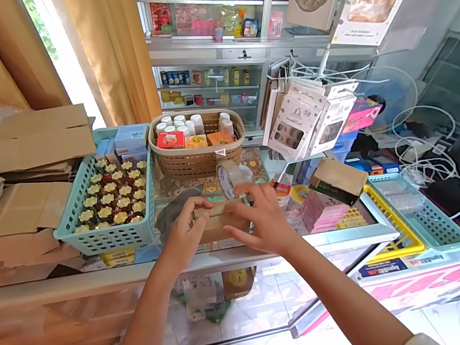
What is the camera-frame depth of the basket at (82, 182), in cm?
44.7
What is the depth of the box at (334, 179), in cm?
48.2
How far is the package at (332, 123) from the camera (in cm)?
41.8
